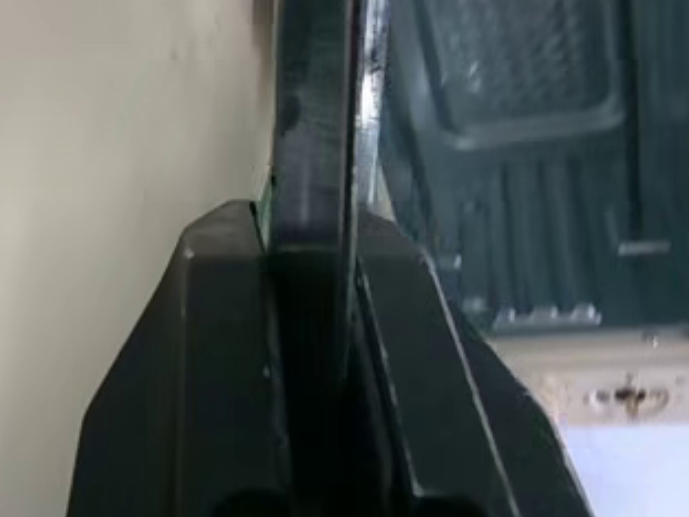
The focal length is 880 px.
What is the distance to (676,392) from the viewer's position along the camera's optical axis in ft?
1.680

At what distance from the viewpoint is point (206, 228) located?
3.09 inches

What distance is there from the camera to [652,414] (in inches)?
20.76

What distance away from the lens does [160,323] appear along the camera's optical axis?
0.070m

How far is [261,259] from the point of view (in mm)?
75

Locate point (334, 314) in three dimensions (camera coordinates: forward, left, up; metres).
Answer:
(0.071, 0.001, -0.004)

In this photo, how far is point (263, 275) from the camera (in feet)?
0.240

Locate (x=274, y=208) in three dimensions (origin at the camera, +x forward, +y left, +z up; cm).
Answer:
(7.3, 0.6, 0.4)

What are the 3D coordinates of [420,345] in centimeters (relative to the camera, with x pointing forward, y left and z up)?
(7.0, -0.6, -0.7)

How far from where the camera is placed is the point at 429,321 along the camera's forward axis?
0.072 metres

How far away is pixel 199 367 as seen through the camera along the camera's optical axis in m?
0.065

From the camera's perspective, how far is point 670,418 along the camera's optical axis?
527 mm

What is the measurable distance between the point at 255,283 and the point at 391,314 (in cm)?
1.1
